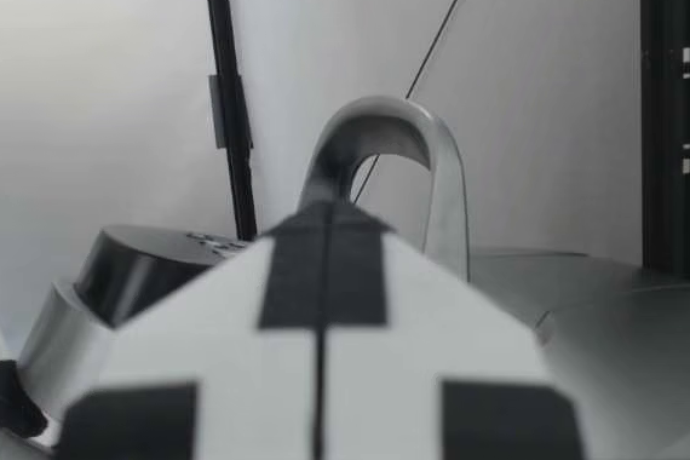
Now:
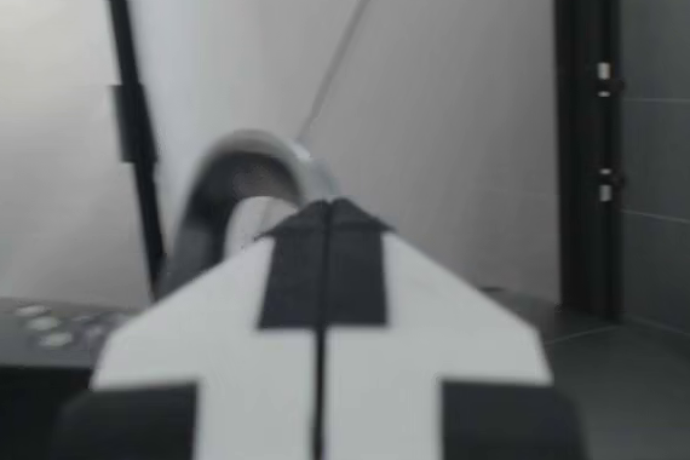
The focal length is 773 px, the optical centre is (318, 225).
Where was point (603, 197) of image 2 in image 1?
[685, 170]
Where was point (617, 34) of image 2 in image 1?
out of view
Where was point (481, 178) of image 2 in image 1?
[567, 156]
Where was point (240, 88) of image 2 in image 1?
[335, 77]
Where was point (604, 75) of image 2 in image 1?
[686, 59]
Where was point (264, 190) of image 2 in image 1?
[390, 148]
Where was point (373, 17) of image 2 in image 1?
[467, 9]
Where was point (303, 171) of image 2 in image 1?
[430, 129]
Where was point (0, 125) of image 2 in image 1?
[109, 111]
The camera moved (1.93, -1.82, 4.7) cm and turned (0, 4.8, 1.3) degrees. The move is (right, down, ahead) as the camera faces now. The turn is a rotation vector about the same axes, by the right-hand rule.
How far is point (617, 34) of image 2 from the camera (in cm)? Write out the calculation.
Match in image 1: out of view, so can't triangulate
Depth ≈ 31.9 cm
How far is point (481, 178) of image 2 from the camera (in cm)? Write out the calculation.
Match in image 1: (567, 156)
Lens distortion: small
With the camera's turn undone = (567, 156) rotated by (0, -4.8, -1.3) degrees = (496, 153)
Shift in y = 153 - 178 = -25 px
Pixels from centre = 153 - 225 = -72 px
Depth = (focal length × move down - pixels from centre × move ahead) / shift = (773 × (-1.82) - (-72) × 4.7) / (-25) = (-1406.86 - (-338.4)) / (-25) = -1068.46 / (-25) = 42.7 cm
